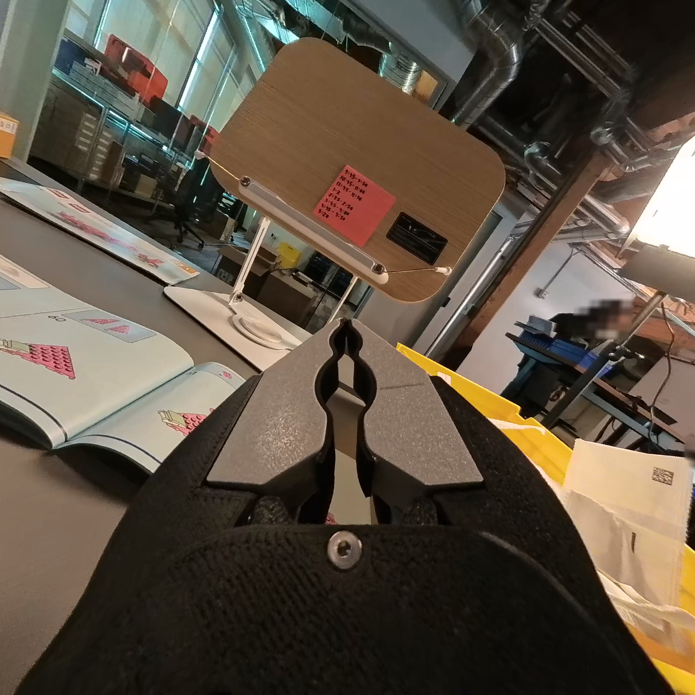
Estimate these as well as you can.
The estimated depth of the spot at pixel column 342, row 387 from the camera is 42.4 cm.
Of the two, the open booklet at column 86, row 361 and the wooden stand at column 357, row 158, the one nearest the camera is the open booklet.
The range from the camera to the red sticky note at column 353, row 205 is 36.8 cm.
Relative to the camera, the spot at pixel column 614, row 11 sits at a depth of 206.1 cm.
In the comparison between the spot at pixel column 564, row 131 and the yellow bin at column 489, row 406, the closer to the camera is the yellow bin at column 489, row 406.
